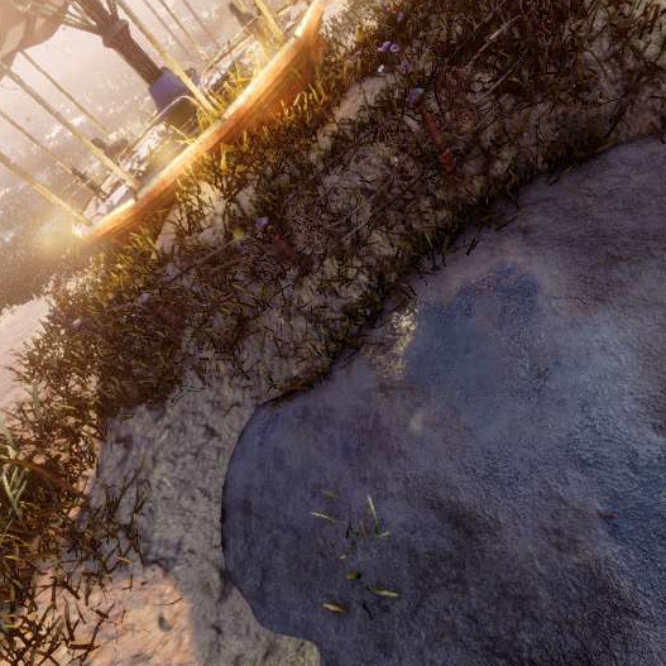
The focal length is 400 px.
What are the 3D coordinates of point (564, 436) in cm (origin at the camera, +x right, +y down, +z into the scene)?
(158, 70, 289)

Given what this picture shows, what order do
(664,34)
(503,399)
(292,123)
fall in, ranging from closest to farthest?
(503,399) < (664,34) < (292,123)

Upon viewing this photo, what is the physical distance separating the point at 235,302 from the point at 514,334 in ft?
10.9

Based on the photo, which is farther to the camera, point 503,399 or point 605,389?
point 503,399

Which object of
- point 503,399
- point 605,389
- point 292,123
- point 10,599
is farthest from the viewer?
point 292,123

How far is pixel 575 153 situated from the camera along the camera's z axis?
3.99 meters

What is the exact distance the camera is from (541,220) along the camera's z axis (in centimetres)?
402

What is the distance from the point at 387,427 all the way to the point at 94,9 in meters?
10.1

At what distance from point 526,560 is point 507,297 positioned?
6.89ft

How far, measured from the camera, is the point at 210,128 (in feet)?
21.2

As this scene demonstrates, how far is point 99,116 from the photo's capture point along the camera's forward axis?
97.6ft

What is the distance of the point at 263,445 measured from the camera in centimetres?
445

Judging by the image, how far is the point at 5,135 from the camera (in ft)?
125

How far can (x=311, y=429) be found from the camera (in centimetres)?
420

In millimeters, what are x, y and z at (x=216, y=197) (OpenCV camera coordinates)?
(-1793, -2082, 6026)

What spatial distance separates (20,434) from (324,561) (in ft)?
18.7

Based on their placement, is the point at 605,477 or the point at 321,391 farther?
the point at 321,391

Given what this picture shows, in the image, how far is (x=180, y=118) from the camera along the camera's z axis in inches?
358

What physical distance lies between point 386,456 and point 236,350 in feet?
8.18

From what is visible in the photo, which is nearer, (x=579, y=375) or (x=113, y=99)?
(x=579, y=375)

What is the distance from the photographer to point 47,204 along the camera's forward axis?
1900 cm

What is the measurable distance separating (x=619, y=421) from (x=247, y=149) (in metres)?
6.28

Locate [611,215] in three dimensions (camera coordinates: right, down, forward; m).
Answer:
(2.42, -1.04, 3.62)
